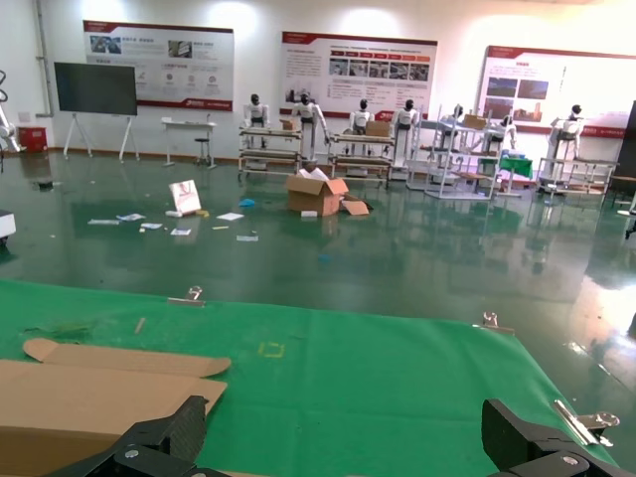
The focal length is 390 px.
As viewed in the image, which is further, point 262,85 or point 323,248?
point 262,85

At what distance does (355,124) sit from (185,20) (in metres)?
3.82

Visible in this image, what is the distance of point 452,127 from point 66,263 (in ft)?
19.86

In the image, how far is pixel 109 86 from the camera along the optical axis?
7374 millimetres

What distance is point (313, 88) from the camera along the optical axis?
25.198ft

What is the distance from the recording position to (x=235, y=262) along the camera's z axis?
3.15m

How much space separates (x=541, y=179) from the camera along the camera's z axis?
23.691ft

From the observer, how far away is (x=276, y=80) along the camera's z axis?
766.5 cm

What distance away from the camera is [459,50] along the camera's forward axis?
7.11 metres

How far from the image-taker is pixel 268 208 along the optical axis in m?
4.95

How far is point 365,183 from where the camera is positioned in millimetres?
7226

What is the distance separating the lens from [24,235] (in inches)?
130.09

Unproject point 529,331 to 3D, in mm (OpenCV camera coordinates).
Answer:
(1402, 606, 2592)

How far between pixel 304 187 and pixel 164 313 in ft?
12.72

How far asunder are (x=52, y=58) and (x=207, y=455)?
9350mm

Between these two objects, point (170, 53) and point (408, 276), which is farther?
point (170, 53)

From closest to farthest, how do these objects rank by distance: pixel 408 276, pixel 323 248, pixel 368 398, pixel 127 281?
pixel 368 398, pixel 127 281, pixel 408 276, pixel 323 248

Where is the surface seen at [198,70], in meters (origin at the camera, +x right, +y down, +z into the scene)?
(-2.383, -3.347, 7.566)

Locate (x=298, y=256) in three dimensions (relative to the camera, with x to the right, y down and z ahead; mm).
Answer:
(-189, 138, 3427)

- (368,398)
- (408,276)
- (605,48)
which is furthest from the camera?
(605,48)

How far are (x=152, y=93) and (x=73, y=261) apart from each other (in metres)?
5.87

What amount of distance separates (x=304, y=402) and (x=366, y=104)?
7817mm

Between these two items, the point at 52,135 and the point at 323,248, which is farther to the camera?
the point at 52,135
